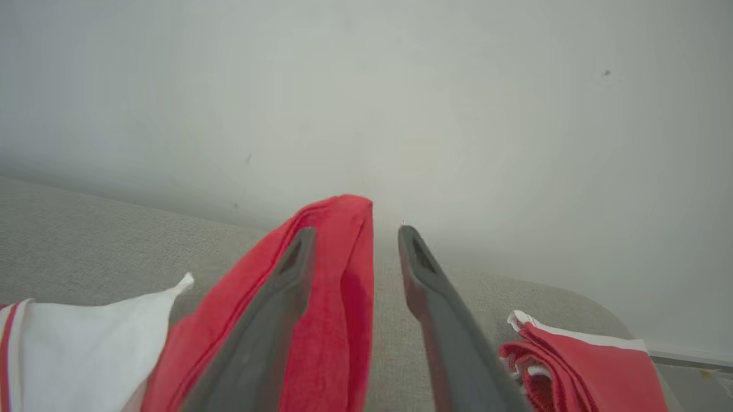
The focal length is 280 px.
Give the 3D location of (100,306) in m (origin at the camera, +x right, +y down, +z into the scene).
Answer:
(-0.194, 0.058, 0.194)

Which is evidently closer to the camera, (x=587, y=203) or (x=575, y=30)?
(x=575, y=30)

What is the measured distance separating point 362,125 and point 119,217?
27.3 cm

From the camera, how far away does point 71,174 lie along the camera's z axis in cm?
41.9

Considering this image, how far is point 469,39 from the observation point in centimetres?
27.1

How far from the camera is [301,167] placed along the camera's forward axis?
0.377 m

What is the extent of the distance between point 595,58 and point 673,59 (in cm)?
8.1

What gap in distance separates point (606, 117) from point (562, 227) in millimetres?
158

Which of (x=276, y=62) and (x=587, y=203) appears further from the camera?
(x=587, y=203)

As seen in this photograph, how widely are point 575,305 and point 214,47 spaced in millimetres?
463

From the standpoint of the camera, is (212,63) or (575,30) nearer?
(575,30)

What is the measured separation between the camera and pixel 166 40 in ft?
0.961

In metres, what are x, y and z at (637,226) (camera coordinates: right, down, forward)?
(0.388, 0.001, 0.389)

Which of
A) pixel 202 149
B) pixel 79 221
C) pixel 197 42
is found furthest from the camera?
pixel 202 149

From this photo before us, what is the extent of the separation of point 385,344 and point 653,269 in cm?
51.0

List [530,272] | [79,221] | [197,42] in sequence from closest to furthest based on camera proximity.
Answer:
1. [79,221]
2. [197,42]
3. [530,272]

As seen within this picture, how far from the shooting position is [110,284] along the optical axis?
0.210 metres

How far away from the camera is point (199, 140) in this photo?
1.195 feet

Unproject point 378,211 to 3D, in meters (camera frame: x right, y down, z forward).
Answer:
(0.016, -0.023, 0.411)

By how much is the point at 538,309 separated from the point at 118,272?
0.367m

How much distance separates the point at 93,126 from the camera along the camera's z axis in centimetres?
36.3

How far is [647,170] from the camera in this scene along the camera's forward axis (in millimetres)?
336

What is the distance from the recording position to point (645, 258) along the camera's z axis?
0.426m
